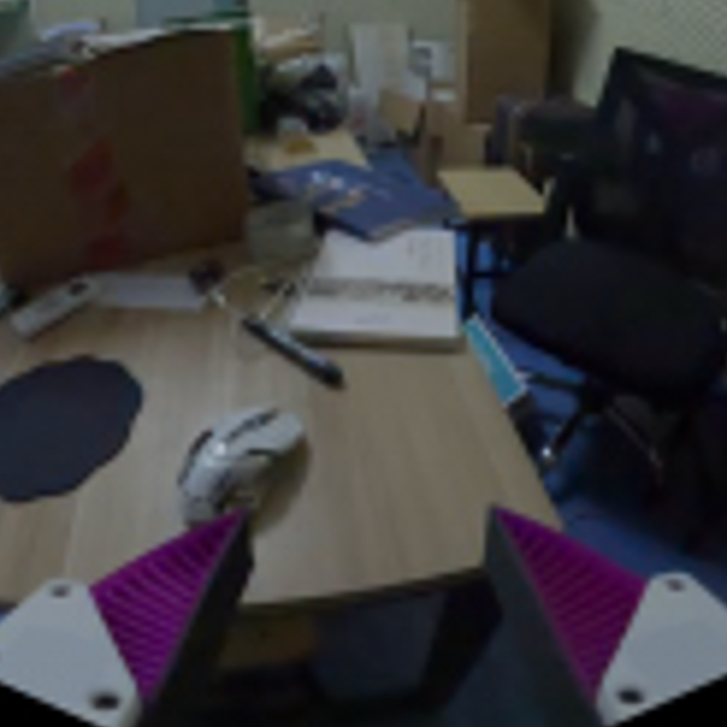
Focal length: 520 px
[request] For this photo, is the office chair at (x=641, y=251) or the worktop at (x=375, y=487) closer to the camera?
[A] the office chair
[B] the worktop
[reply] [B] the worktop
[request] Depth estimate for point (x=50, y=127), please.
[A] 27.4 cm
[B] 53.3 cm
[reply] [B] 53.3 cm
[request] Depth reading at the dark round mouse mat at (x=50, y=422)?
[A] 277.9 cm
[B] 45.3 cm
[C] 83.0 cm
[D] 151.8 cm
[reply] [B] 45.3 cm
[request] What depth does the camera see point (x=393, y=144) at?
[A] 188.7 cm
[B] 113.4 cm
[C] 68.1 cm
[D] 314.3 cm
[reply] [D] 314.3 cm
